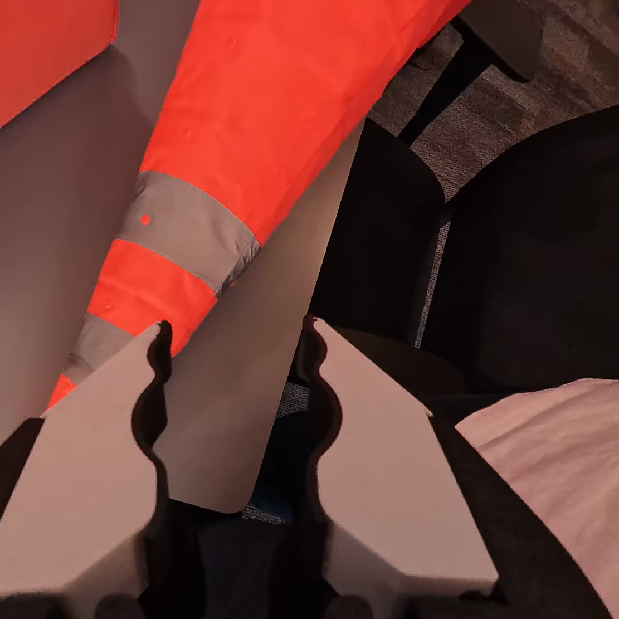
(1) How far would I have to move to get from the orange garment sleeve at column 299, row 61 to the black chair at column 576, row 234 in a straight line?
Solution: 504 millimeters
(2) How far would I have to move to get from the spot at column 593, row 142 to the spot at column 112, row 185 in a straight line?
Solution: 674 millimeters
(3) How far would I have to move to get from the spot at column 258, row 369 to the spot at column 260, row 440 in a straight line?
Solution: 77 millimeters
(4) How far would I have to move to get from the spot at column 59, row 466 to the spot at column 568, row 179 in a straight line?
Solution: 818 millimeters
